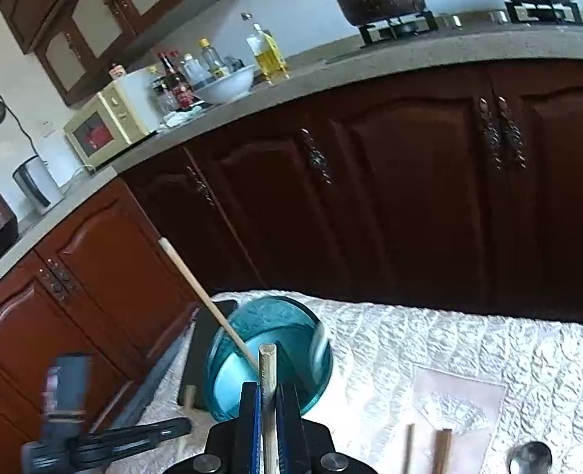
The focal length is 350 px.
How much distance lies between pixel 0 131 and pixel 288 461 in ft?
6.04

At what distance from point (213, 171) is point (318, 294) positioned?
1.660 feet

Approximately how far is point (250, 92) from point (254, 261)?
562 millimetres

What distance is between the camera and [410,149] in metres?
0.70

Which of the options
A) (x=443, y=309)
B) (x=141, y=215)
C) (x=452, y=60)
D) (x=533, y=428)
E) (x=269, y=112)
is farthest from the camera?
(x=141, y=215)

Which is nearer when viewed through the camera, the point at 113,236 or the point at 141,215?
the point at 113,236

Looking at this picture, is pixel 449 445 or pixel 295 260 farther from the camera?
pixel 295 260

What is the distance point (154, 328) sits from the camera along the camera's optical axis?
127.3 cm

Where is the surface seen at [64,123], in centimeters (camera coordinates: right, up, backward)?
(-112.2, 64.6, -146.6)

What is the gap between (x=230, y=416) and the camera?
10.32 inches

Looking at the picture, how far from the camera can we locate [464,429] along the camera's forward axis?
0.26 m

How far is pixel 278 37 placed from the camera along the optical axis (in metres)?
1.19

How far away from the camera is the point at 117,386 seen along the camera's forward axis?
3.626 feet

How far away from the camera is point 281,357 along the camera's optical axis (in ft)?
1.06

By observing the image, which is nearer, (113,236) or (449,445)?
(449,445)

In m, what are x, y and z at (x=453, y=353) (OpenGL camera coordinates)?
(0.161, -0.107, -0.304)

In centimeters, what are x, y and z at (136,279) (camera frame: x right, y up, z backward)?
(-58.0, -14.3, -122.0)

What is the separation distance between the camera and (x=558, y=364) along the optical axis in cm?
23.7

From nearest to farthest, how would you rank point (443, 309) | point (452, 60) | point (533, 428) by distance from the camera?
point (533, 428)
point (452, 60)
point (443, 309)

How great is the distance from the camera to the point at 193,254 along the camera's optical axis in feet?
4.24

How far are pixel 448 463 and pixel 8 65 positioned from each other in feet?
6.97

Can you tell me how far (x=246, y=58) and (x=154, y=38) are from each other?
506 mm

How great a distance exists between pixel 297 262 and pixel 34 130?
4.700ft
